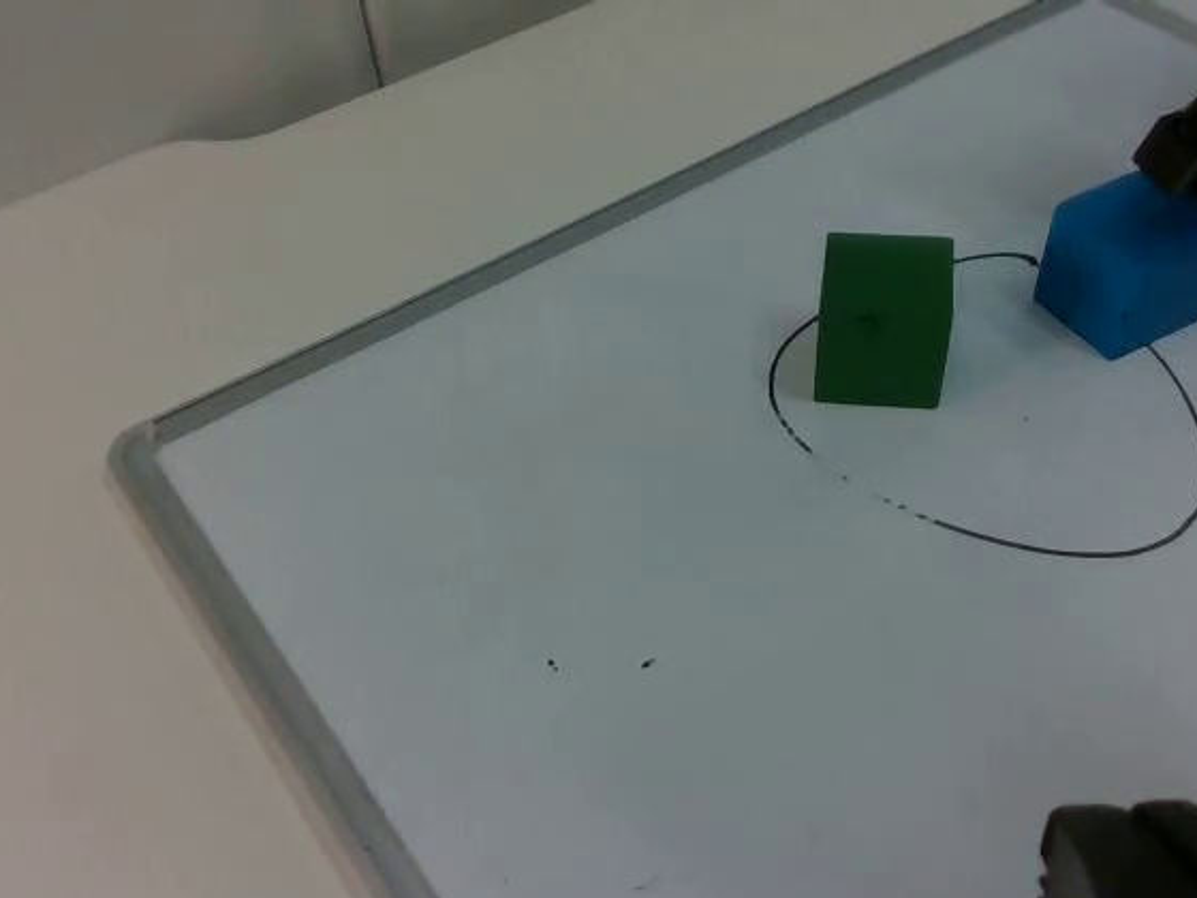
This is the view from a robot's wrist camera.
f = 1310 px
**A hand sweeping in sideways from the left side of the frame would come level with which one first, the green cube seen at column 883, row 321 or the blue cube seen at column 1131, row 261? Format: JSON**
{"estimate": "the green cube"}

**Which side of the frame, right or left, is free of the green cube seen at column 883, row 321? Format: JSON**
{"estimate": "left"}

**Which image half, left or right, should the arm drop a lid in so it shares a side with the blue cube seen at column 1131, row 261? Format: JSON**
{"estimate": "right"}

